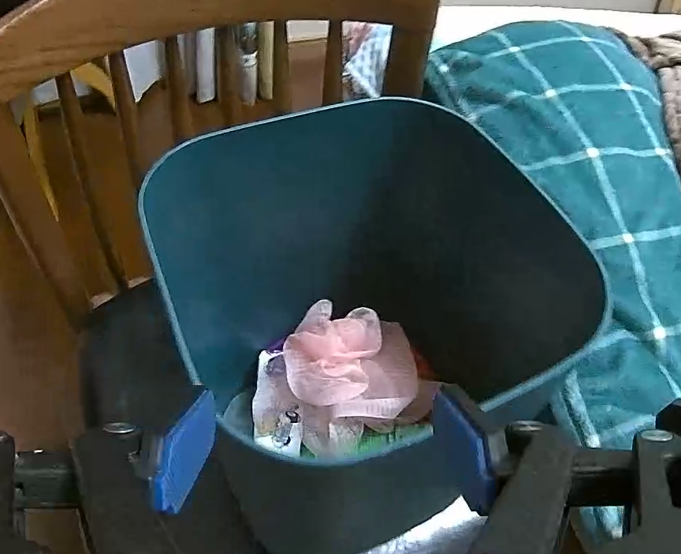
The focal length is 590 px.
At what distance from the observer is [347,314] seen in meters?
0.472

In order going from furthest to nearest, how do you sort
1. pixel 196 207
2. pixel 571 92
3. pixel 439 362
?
pixel 571 92 > pixel 439 362 > pixel 196 207

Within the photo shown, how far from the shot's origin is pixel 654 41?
0.770 metres

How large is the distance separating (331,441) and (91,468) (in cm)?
37.8

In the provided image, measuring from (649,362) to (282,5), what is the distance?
1.568ft

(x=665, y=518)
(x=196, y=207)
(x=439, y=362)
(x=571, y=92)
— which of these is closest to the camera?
(x=665, y=518)

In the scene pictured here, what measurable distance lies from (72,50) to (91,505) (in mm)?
459

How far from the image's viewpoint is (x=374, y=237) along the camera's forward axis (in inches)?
18.10

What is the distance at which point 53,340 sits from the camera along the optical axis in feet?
3.495

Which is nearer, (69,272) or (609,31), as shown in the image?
(69,272)

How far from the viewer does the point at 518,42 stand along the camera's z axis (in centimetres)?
69.7

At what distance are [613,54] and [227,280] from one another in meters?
0.587

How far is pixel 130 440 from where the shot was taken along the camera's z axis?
0.094m

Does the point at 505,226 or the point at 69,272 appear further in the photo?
the point at 69,272

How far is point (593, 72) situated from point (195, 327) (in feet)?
1.817

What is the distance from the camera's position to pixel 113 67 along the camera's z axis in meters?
0.481

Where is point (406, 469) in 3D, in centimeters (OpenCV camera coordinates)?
(3.1, 9.1, 26.9)

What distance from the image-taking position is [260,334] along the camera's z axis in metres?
0.490

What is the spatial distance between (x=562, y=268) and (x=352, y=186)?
167 mm

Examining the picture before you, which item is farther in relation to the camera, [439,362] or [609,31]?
[609,31]

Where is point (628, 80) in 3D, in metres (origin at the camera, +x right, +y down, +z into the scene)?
(0.364, -0.243, 0.650)

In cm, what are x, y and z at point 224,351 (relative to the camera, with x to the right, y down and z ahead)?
(-9.5, 6.1, 47.6)

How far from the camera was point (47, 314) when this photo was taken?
109.7 cm
